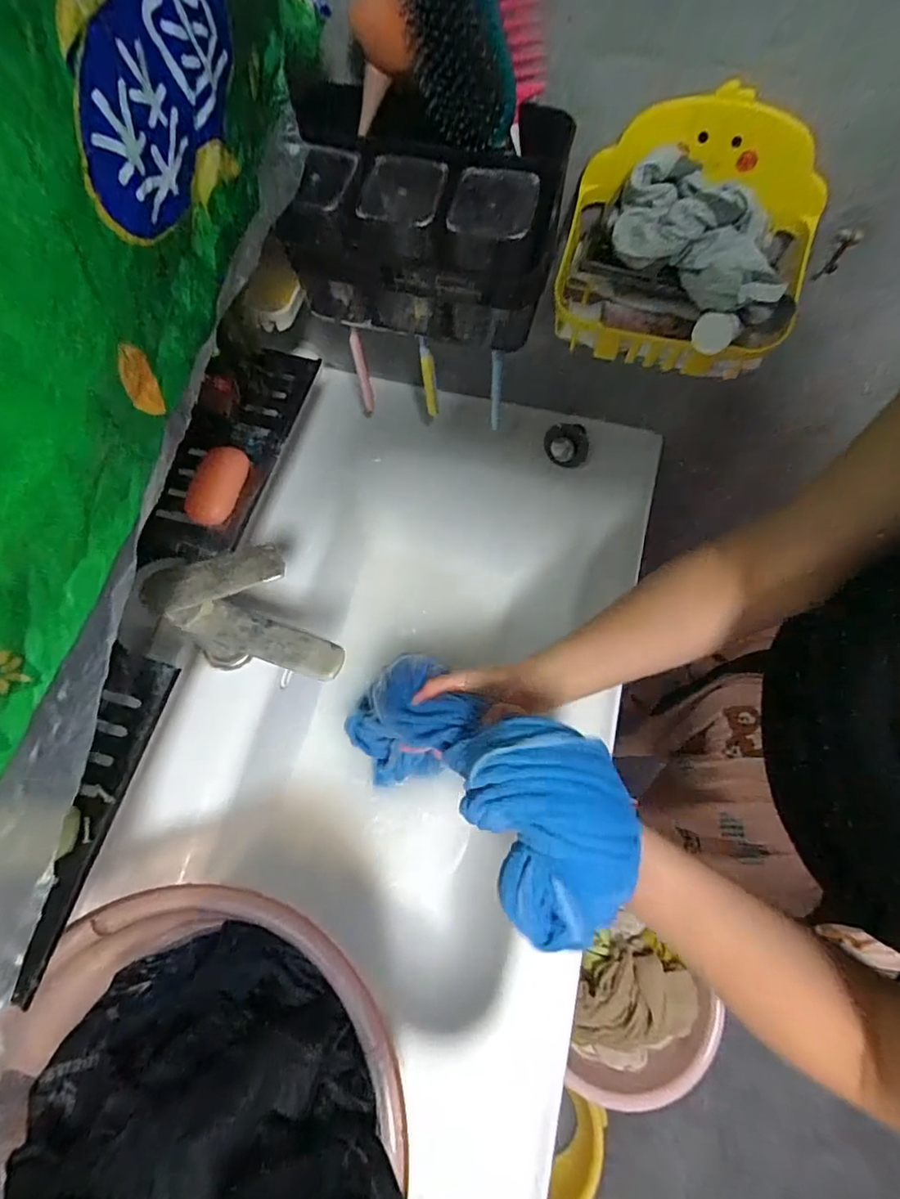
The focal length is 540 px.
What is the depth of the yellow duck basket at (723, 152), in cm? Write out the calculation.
Endpoints: (730, 79), (730, 378)
Physical span: about 24.0 cm
Apparent span = 378 - 79 = 299 px
Depth = focal length * physical span / apparent span = 540 * 24.0 / 299 = 43.3 cm
